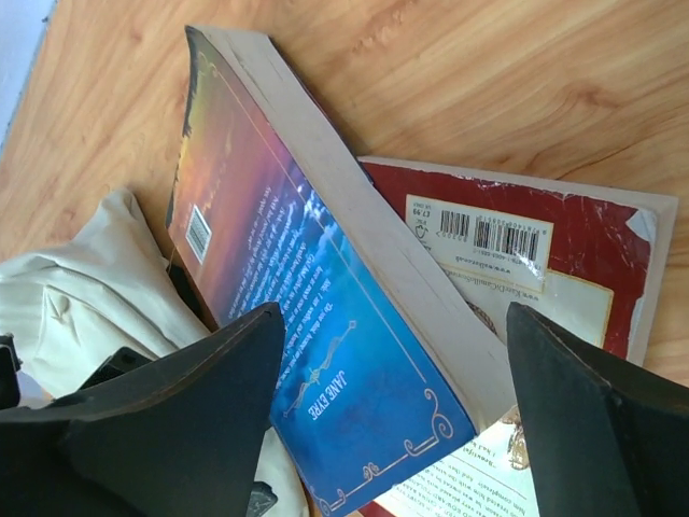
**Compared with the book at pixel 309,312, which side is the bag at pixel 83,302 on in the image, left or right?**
left

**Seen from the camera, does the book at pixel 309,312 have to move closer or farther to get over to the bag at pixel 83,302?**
farther

